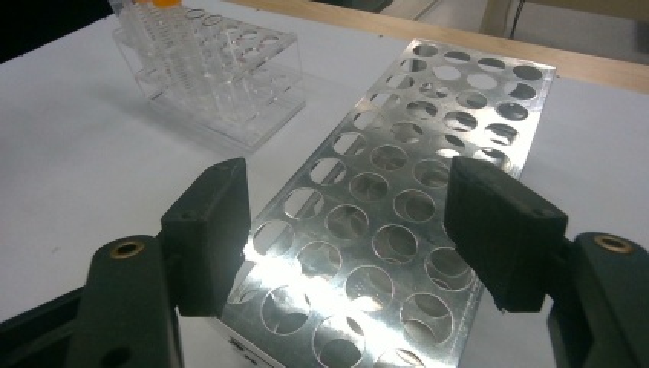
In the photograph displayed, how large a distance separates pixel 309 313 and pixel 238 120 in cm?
19.8

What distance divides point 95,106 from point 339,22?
0.341 m

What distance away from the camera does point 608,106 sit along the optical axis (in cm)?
30.8

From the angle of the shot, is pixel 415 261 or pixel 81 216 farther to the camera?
pixel 81 216

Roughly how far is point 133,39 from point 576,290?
1.151ft

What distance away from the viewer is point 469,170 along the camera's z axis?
9.1cm

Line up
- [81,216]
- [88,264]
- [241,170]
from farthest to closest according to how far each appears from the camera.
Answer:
[81,216]
[88,264]
[241,170]

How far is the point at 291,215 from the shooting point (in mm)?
158

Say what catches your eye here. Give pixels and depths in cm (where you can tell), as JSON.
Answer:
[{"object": "clear plastic rack", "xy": [218, 72]}, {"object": "long metal rack", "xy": [398, 207], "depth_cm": 15.7}]

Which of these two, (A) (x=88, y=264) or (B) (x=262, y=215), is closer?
(B) (x=262, y=215)

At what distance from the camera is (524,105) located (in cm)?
19.9

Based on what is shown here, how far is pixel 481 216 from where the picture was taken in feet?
0.279

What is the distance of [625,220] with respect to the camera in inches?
9.10

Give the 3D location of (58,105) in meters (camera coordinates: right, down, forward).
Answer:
(-0.289, -0.086, 0.360)

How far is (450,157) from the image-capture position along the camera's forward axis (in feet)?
0.573

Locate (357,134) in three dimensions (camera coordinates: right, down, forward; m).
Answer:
(0.019, -0.028, 0.192)

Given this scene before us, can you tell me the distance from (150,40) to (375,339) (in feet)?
0.966

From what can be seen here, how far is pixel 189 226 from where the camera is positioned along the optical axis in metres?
0.070
